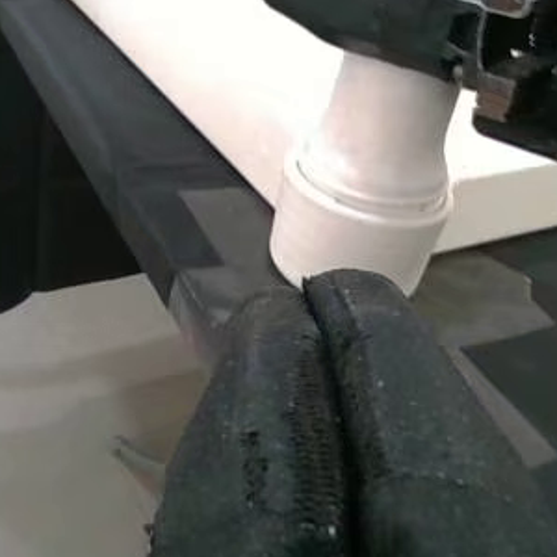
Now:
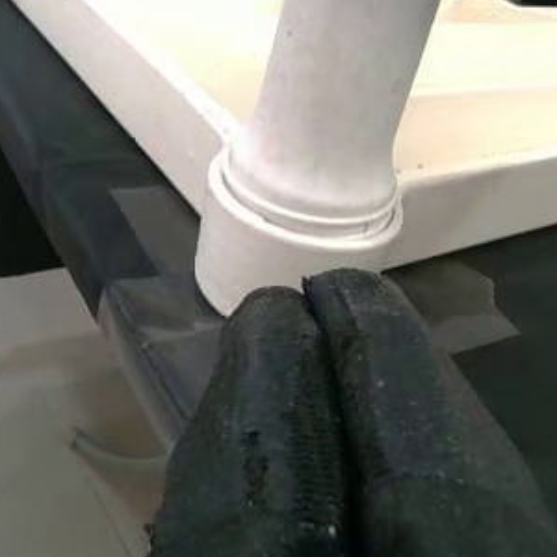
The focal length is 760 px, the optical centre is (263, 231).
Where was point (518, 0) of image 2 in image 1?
moved
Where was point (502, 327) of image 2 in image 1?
[538, 317]
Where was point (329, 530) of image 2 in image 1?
on the gripper
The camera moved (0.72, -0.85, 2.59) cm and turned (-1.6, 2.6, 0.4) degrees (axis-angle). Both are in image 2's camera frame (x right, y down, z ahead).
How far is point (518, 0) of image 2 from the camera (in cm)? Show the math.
Match in image 1: it moved, so can't triangulate
Depth ≈ 16.1 cm
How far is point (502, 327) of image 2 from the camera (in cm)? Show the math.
Match in image 1: (538, 317)
Lens distortion: small
Without the rotation = (538, 317) rotated by (1.6, -2.6, -0.4) degrees = (499, 293)
Parallax in y = 293 − 327 = -34 px
Pixels from centre = 293 − 231 = 62 px
Depth = (focal length × move down − pixels from centre × move ahead) / parallax = (760 × (-0.85) − 62 × 2.59) / (-34) = (-646 − 160.58) / (-34) = -806.58 / (-34) = 23.7 cm
